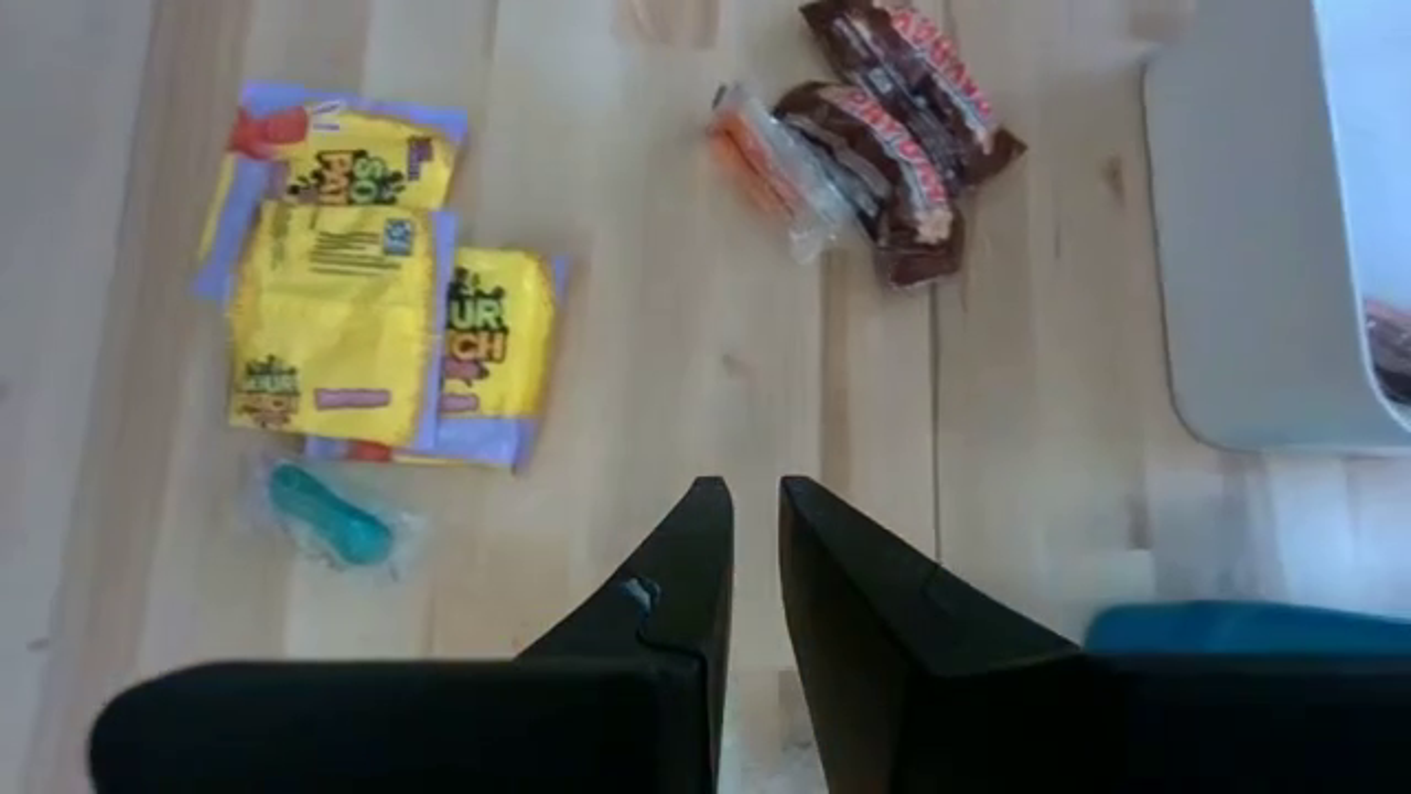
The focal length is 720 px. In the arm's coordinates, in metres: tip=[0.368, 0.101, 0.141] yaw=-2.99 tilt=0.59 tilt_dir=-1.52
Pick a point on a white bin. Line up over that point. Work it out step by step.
White bin: pixel (1282, 80)
Where the gripper would land: (707, 538)
Error right in the picture ≈ 0.188 m
Error up in the picture ≈ 0.147 m
Picture right, in the arm's axes = (cos(yaw), sin(yaw)) = (cos(-2.99), sin(-2.99)) = (-0.989, -0.151)
Picture up, in the arm's axes = (-sin(yaw), cos(yaw)) = (0.151, -0.989)
Move = error right * picture right + error up * picture up = 0.188 * (-0.989, -0.151) + 0.147 * (0.151, -0.989) = (-0.164, -0.174) m
Target = tip + move = (0.368, 0.101) + (-0.164, -0.174) = (0.204, -0.073) m
Distance to move = sqrt((-0.164)^2 + (-0.174)^2) = 0.239 m
Lined up already (within 0.02 m)? 0.239 >= 0.02, so no
